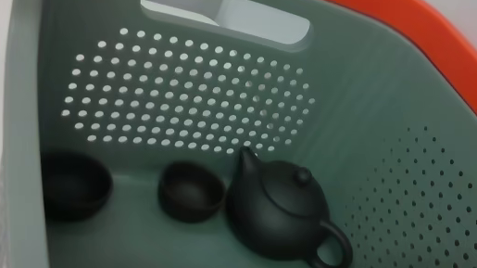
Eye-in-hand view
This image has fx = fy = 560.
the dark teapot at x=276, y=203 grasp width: 0.090 metres
